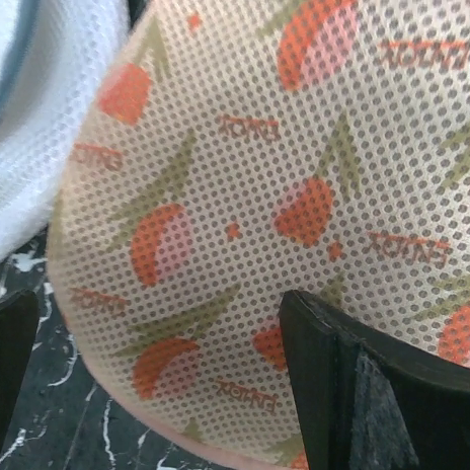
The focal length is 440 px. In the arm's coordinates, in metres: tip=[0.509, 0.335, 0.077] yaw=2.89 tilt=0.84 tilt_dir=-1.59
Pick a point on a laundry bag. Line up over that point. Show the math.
Laundry bag: pixel (340, 149)
Going straight down, the gripper lands at: (164, 294)
Gap right in the image ≈ 0.058 m
Gap up in the image ≈ 0.048 m
Image right, in the arm's axes = (cos(yaw), sin(yaw)) = (cos(2.89), sin(2.89)) = (-0.969, 0.249)
Image up, in the arm's axes = (-sin(yaw), cos(yaw)) = (-0.249, -0.969)
Move = gap right × image right + gap up × image up = 0.058 × (-0.969, 0.249) + 0.048 × (-0.249, -0.969) = (-0.068, -0.032) m
Target = tip + move = (0.509, 0.335) + (-0.068, -0.032) = (0.441, 0.303) m
Distance to move = √((-0.068)² + (-0.032)²) = 0.075 m
Lined up before moving (within 0.02 m)? 0.075 ≥ 0.02, so no
